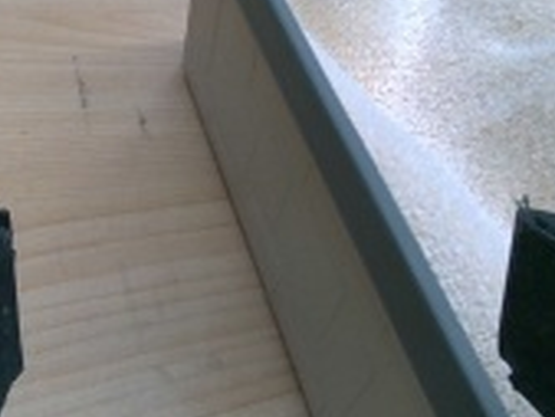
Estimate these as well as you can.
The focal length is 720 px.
**Question:** Is the towel at (546,67) at less than 0.1 m from the camera? Reply YES or NO.
**Answer:** NO

**Question:** Could you estimate how far the surface at (64,132) is from the camera? Use m. Tell me briefly.
**Answer:** 0.255 m or so.

**Question:** Estimate the real-world distance between the surface at (428,333) and the towel at (546,67). Use m. Tell me briefly.
**Answer:** 0.116 m

**Question:** From the camera, how far is the surface at (60,73)? Use m. Tell me briefly.
**Answer:** The surface at (60,73) sits about 0.273 m away.

**Question:** If you measured straight from the surface at (64,132) to the surface at (379,267) with a ruler, what would you get? Use m. Tell me briefly.
**Answer:** About 0.149 m.

**Question:** Estimate the distance between the camera and the surface at (339,208). Use m. Tell me briefly.
**Answer:** That's 0.164 m.

